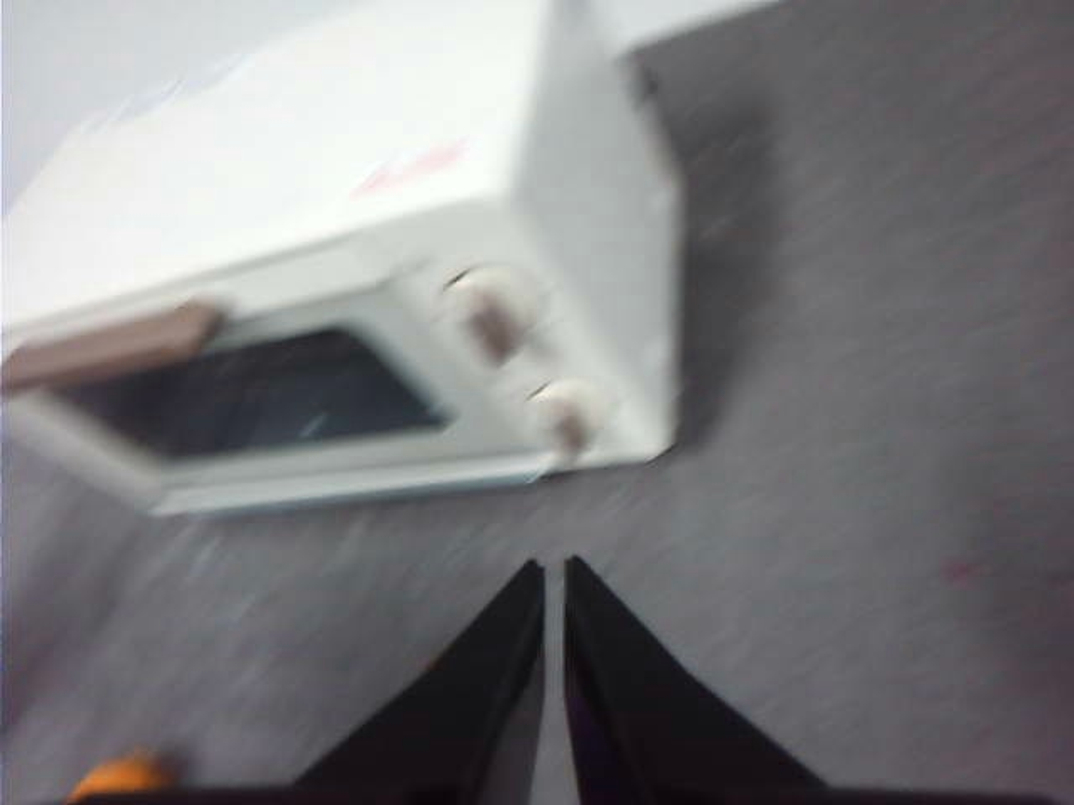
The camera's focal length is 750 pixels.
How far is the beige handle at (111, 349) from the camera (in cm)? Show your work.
Real size: about 2.2 cm
Endpoints: (106, 327), (118, 374)
Size in the image = sqrt((118 - 106)^2 + (374 - 327)^2) = 49 px
Distance from the camera = focal length * real size / size in the image = 750 * 2.2 / 49 = 33.7 cm
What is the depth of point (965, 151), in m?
0.437
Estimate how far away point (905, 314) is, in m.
0.392
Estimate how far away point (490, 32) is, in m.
0.314
